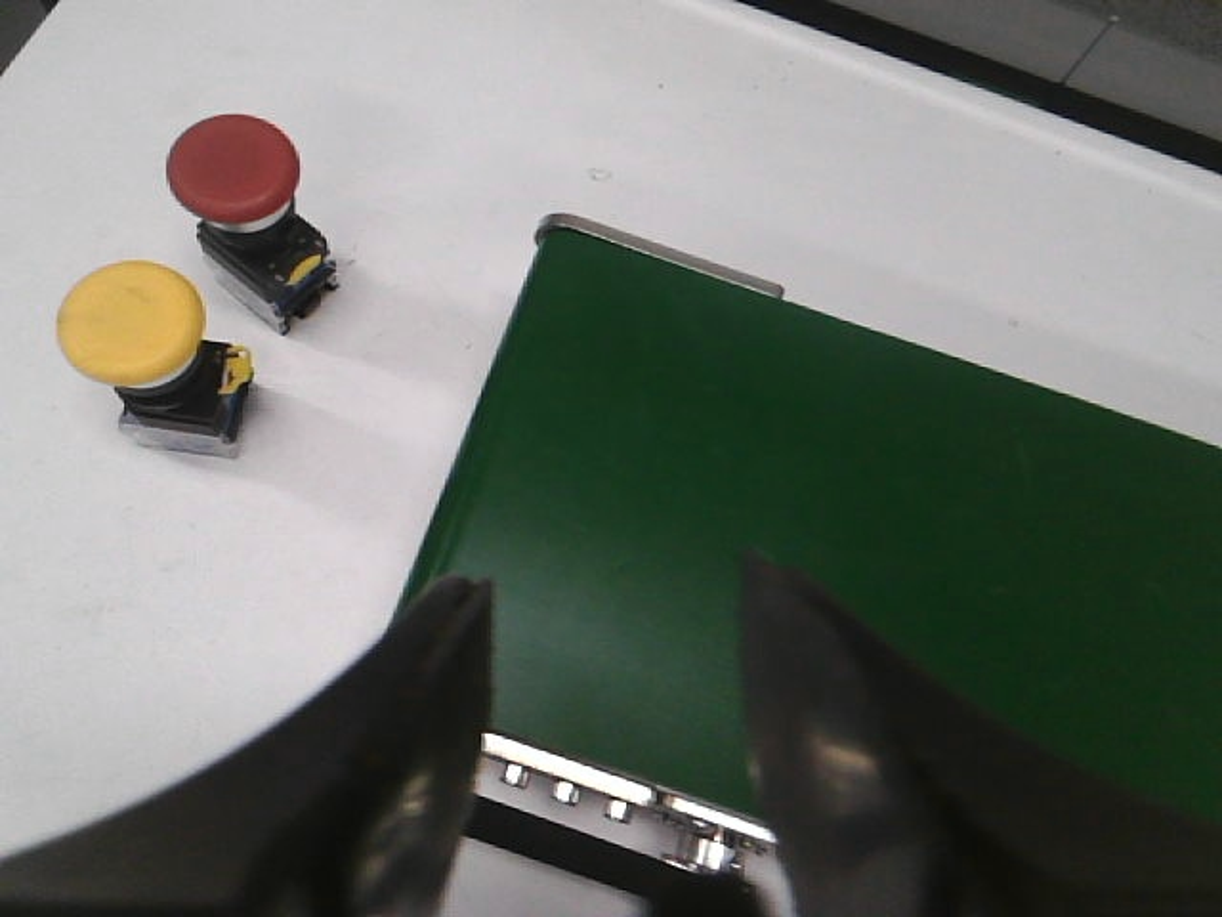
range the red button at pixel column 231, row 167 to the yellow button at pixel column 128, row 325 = 0.059 m
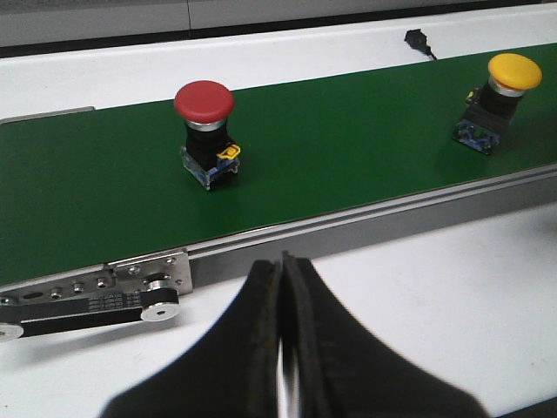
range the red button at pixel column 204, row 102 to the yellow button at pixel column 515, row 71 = 0.227 m
